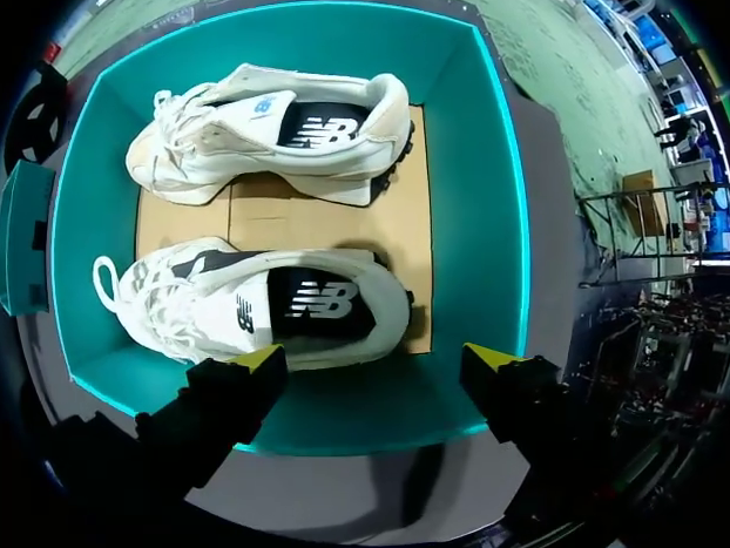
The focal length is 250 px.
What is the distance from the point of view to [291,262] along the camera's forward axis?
0.142m

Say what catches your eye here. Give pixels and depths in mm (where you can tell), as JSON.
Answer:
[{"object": "teal shoebox", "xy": [452, 73], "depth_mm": 158}, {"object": "white lace-up sneaker", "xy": [264, 300]}]

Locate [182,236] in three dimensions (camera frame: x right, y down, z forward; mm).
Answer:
(-200, -37, 216)

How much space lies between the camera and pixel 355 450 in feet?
0.366

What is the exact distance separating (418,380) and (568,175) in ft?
1.282

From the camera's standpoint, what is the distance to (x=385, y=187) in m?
0.227

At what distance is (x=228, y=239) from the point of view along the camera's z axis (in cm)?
22.5

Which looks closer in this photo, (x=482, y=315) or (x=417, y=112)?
(x=482, y=315)

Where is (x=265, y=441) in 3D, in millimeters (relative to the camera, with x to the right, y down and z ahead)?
(-57, 96, 110)

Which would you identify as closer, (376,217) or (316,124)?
(316,124)

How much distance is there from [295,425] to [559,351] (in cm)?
39.2

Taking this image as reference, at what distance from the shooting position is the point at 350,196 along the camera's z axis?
21.9cm

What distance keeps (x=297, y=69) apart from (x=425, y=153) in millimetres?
162

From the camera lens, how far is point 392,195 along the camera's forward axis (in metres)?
0.242

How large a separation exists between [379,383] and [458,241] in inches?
5.32

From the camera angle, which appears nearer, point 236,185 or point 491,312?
point 491,312

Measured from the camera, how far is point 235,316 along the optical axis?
0.139m

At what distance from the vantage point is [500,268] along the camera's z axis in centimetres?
13.9
